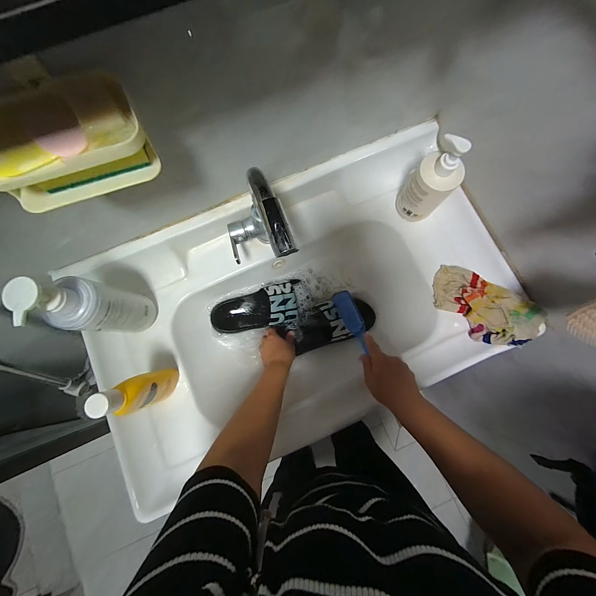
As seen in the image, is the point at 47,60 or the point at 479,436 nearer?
the point at 47,60

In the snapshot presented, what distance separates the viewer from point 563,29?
0.316 m

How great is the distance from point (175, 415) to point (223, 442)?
0.224 meters

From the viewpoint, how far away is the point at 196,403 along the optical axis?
1.736 ft

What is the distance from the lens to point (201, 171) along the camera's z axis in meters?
0.447

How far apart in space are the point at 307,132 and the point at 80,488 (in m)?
1.767

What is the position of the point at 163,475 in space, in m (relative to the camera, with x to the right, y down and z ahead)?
(-0.253, 0.334, 0.491)

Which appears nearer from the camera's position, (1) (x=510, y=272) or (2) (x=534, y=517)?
(2) (x=534, y=517)

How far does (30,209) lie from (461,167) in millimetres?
586

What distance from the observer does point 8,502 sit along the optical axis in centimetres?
116.8

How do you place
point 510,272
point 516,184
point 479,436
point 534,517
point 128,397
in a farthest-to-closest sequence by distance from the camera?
point 479,436 > point 510,272 > point 516,184 > point 128,397 > point 534,517

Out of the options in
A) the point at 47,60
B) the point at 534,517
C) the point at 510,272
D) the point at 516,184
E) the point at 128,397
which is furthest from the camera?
the point at 510,272

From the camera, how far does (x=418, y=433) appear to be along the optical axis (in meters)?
0.377

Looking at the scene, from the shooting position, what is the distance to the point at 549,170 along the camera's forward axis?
0.392 meters

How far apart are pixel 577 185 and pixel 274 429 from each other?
0.577 m

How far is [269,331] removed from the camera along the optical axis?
1.956ft

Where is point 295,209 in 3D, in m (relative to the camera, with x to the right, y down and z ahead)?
(-0.005, -0.187, 0.550)

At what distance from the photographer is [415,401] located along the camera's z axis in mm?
394

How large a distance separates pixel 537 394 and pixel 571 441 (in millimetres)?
106

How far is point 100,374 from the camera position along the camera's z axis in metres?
0.494

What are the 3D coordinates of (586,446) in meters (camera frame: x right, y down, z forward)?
(0.607, 0.313, 0.549)

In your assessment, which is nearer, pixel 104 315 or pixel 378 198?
pixel 104 315

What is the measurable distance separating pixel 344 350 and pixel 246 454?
0.930 ft
